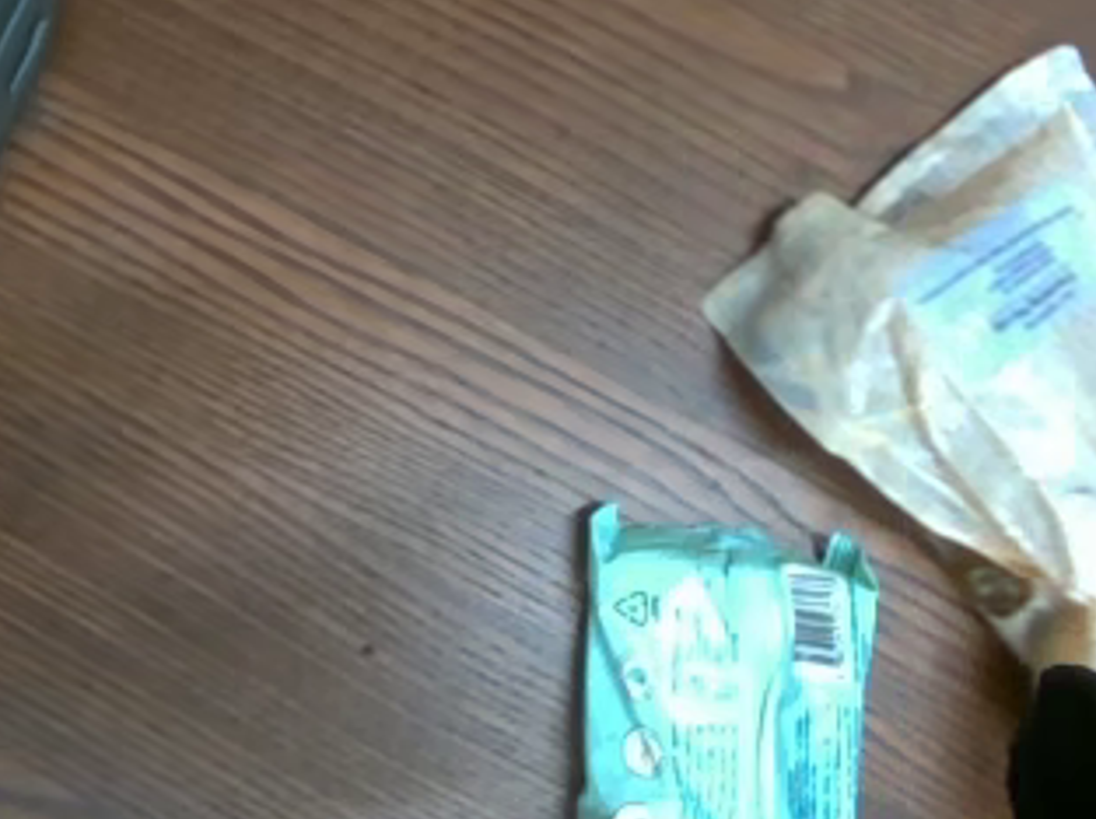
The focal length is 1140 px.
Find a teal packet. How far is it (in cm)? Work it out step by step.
Position in the image: (726, 659)
Edges: (587, 722), (860, 735)
Span in pixels = √((860 − 587)² + (735 − 722)²) = 273 px
Real span ≈ 7.0 cm
Depth = focal length × real span / span in pixels = 1140 × 7.0 / 273 = 29.2 cm
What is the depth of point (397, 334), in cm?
32.3
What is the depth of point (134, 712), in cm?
29.7
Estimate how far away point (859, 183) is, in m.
0.348
